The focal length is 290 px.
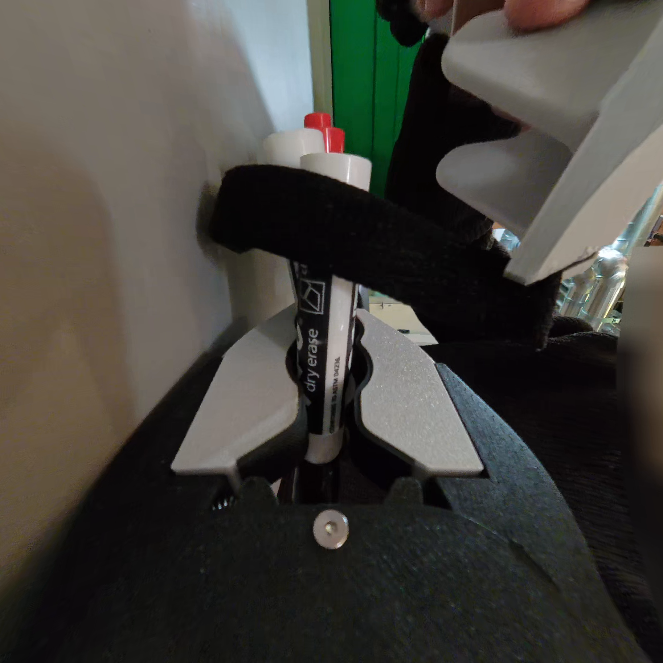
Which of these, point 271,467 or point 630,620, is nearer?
point 271,467

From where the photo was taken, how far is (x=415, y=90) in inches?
6.56

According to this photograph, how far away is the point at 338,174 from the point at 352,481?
0.231m

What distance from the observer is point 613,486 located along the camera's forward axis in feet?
0.721

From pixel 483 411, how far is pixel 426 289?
3.6 cm

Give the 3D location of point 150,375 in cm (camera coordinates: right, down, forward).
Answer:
(-4.8, 1.2, 7.8)

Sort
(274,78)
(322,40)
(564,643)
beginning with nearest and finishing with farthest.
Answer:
1. (564,643)
2. (274,78)
3. (322,40)

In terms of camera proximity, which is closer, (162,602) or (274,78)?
(162,602)

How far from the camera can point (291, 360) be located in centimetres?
9.8

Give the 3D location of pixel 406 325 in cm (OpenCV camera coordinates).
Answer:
(93.6, -7.5, 359.2)

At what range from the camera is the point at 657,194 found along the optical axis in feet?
6.542

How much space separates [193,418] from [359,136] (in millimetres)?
425

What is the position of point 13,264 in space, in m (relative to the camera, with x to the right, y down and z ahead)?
(-0.051, -0.011, 0.048)

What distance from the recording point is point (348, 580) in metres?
0.044

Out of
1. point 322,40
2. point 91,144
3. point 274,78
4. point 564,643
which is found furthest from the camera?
point 322,40

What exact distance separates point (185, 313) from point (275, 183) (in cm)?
4.9

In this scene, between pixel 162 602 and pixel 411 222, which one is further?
pixel 411 222

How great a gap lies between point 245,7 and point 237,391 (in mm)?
161

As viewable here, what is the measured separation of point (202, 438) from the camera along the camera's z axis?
0.230 feet

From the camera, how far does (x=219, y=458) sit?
2.58 inches

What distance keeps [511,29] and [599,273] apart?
2.907 metres

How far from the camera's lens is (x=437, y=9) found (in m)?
0.110

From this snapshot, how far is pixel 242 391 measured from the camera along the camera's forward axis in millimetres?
83
